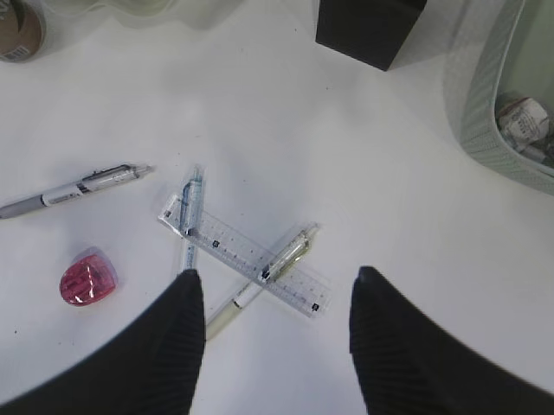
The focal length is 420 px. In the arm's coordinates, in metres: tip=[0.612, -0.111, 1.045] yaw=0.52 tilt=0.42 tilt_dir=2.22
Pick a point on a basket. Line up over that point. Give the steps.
Basket: at (480, 96)
Where the gripper would land: (285, 217)
Offset right in the image ≈ 0.145 m
Offset up in the image ≈ 0.094 m
Image right, in the arm's axes = (cos(yaw), sin(yaw)) = (cos(0.52), sin(0.52)) = (0.868, 0.497)
Image up, in the arm's axes = (-sin(yaw), cos(yaw)) = (-0.497, 0.868)
Move = offset right × image right + offset up × image up = 0.145 × (0.868, 0.497) + 0.094 × (-0.497, 0.868) = (0.079, 0.154) m
New position = tip + move = (0.612, -0.111) + (0.079, 0.154) = (0.691, 0.043) m
Length of the move = √(0.079² + 0.154²) = 0.173 m
Lined up before moving (within 0.02 m)? 0.173 ≥ 0.02, so no
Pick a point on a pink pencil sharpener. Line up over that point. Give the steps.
Pink pencil sharpener: at (87, 281)
Where the gripper would land: (285, 217)
Offset right in the image ≈ -0.167 m
Offset up in the image ≈ -0.052 m
Image right, in the arm's axes = (cos(yaw), sin(yaw)) = (cos(0.52), sin(0.52)) = (0.868, 0.497)
Image up, in the arm's axes = (-sin(yaw), cos(yaw)) = (-0.497, 0.868)
Move = offset right × image right + offset up × image up = -0.167 × (0.868, 0.497) + (-0.052) × (-0.497, 0.868) = (-0.119, -0.128) m
New position = tip + move = (0.612, -0.111) + (-0.119, -0.128) = (0.493, -0.239) m
Length of the move = √((-0.119)² + (-0.128)²) = 0.175 m
Lined up before moving (within 0.02 m)? 0.175 ≥ 0.02, so no
